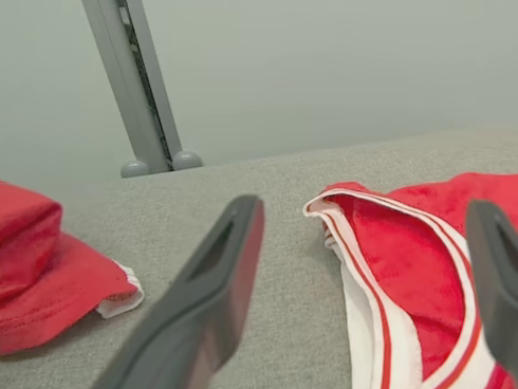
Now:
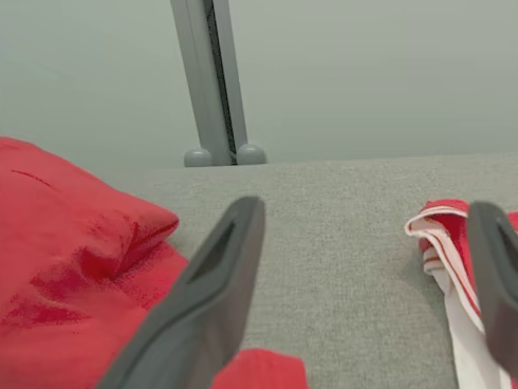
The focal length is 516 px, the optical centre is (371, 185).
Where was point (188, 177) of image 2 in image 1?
[117, 187]
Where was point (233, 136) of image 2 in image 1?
[167, 146]
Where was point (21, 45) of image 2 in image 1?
out of view
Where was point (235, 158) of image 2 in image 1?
[171, 165]
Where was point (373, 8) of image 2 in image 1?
[287, 11]
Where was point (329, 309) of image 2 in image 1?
hidden
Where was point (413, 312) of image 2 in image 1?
[316, 282]
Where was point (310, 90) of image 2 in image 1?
[236, 94]
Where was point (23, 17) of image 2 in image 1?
out of view
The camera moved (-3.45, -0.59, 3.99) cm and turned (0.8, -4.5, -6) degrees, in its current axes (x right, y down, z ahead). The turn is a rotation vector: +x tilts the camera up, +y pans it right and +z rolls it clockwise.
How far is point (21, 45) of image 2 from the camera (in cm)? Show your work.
Match in image 1: out of view, so can't triangulate
Depth ≈ 60.6 cm
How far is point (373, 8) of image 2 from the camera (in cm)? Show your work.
Match in image 1: (287, 11)
Lens distortion: small
With the camera's turn undone = (287, 11) rotated by (-0.8, 4.5, 6) degrees = (346, 15)
Disparity in x = 346 − 373 = -27 px
Pixels from centre = 346 − 371 = -25 px
Depth = (focal length × move right − pixels from centre × move ahead) ÷ disparity = (516 × (-3.45) − (-25) × 3.99) ÷ (-27) = (-1780.2 − (-99.75)) ÷ (-27) = -1680.45 ÷ (-27) = 62.2 cm
